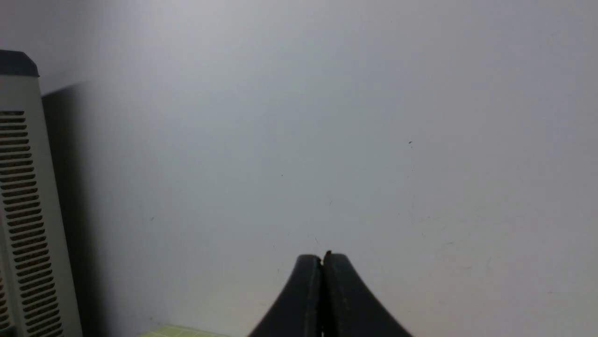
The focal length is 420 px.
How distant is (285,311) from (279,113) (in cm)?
71.8

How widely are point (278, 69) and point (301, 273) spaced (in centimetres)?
70.0

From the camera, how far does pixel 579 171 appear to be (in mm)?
553

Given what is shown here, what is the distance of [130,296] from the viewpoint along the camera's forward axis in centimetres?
114.3

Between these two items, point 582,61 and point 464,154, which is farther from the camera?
point 464,154

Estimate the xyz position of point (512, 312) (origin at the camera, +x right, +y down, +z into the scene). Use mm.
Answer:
(301, 201, 628)

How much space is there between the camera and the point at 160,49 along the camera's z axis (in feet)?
3.02

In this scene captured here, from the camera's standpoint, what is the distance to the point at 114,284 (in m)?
1.18

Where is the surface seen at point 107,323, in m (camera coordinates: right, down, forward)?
(-0.580, 0.425, 1.231)

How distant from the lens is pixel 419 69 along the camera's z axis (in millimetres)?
639

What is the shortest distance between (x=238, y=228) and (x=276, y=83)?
12.49 inches

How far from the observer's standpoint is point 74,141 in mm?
1161

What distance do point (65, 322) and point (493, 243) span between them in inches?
40.95

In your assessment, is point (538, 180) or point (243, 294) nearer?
point (538, 180)

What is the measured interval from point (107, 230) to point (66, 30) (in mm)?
530

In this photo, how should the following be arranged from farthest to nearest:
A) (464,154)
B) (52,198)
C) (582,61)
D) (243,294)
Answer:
(52,198) > (243,294) > (464,154) > (582,61)

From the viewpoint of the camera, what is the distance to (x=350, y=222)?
2.457ft

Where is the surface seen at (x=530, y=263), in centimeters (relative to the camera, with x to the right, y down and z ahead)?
(31.5, 12.3, 60.3)

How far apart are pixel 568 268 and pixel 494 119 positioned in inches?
8.89

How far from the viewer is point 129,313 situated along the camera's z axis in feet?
3.81

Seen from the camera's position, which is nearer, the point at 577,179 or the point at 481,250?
the point at 577,179

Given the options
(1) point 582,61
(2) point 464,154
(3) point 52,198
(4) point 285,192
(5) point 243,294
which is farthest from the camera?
(3) point 52,198

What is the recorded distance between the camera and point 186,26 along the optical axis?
0.87 m
